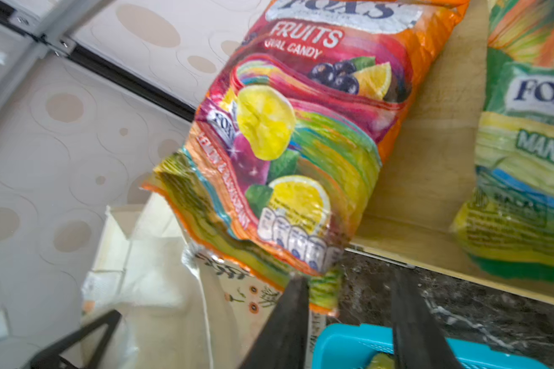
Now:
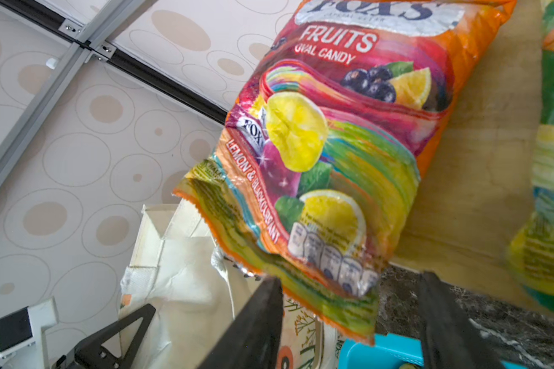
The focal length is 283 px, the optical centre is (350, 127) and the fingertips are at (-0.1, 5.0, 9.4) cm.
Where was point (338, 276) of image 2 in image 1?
[304, 255]
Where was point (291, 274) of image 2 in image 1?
[261, 258]
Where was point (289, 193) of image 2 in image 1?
[259, 181]
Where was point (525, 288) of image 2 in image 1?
[469, 255]
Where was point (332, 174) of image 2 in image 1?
[299, 161]
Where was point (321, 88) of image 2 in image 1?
[290, 81]
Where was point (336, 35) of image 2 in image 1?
[304, 31]
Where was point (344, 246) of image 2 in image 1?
[310, 226]
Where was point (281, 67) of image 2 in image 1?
[251, 62]
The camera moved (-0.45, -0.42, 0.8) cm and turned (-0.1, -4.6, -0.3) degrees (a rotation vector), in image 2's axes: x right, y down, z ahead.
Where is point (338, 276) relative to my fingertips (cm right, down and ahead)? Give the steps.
Match in image 1: (304, 255)
Lens distortion: small
Corrected for the turn = (304, 255) rotated by (0.1, 4.6, 0.3) degrees = (326, 253)
Parallax in y = 253 − 276 = -23 px
Pixels from centre = 253 − 127 = 126 px
Depth = (focal length × move down − pixels from centre × move ahead) ÷ parallax = (283 × (-0.42) − 126 × 0.8) ÷ (-23) = (-118.86 − 100.8) ÷ (-23) = -219.66 ÷ (-23) = 9.6 cm
Right of the camera ≈ -0.4 cm
Down from the camera ≈ 4.7 cm
Offset = (right, down, depth) − fingertips = (-0.4, 4.7, 9.6) − (-0.1, 5.0, 9.4) = (-0.3, -0.3, 0.2) cm
Would the fingertips close on that exact spot? yes
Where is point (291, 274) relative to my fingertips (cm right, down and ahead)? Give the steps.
Match in image 1: (261, 258)
Lens distortion: small
Corrected for the turn = (261, 258) rotated by (0.1, 4.6, 0.3) degrees = (285, 254)
Parallax in y = 254 − 274 = -20 px
Pixels from centre = 254 − 127 = 127 px
Depth = (focal length × move down − pixels from centre × move ahead) ÷ parallax = (283 × (-0.42) − 127 × 0.8) ÷ (-20) = (-118.86 − 101.6) ÷ (-20) = -220.46 ÷ (-20) = 11.0 cm
Right of the camera ≈ -2.3 cm
Down from the camera ≈ 5.4 cm
Offset = (right, down, depth) − fingertips = (-2.3, 5.4, 11.0) − (-0.1, 5.0, 9.4) = (-2.2, 0.4, 1.6) cm
Would the fingertips close on that exact spot? maybe
